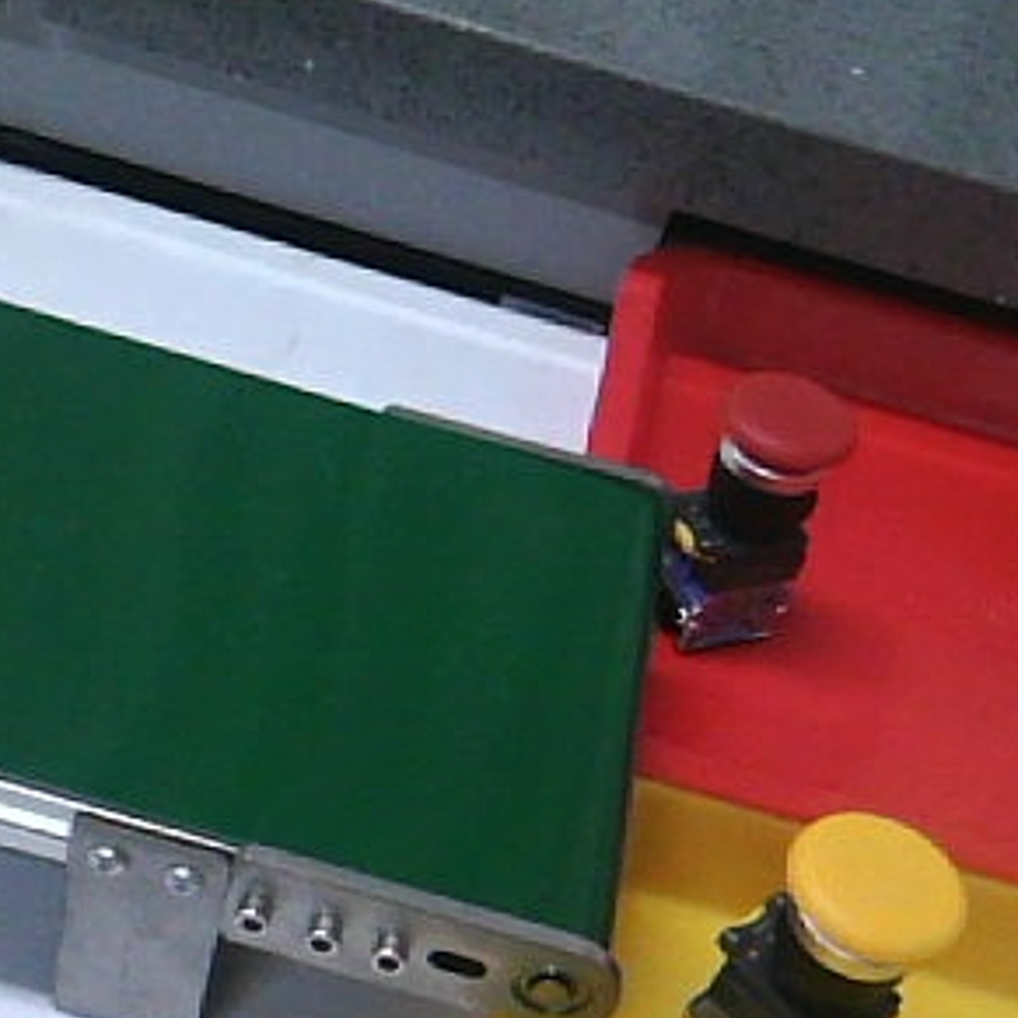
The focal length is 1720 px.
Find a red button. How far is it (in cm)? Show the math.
Location: (785, 421)
Edges: (733, 395), (849, 453)
Size in the image = √((849 - 733)² + (453 - 395)²) = 130 px
Physical size ≈ 3.5 cm
Depth = focal length × physical size / size in the image = 1720 × 3.5 / 130 = 46.3 cm
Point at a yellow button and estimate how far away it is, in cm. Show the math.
Location: (872, 883)
Edges: (847, 813), (905, 967)
Size in the image = √((905 - 847)² + (967 - 813)²) = 165 px
Physical size ≈ 3.6 cm
Depth = focal length × physical size / size in the image = 1720 × 3.6 / 165 = 37.5 cm
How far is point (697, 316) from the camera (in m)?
0.596
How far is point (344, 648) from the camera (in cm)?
38.3
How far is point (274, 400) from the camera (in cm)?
43.5
